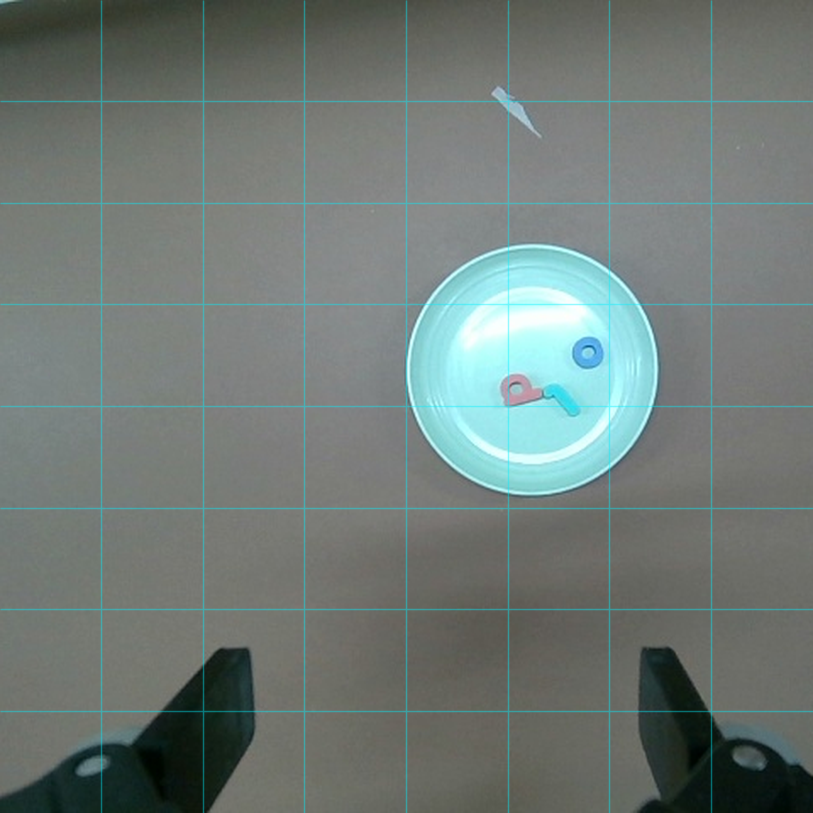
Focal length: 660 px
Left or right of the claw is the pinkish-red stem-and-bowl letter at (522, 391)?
right

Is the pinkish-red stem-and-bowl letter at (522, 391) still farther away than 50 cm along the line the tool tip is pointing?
no

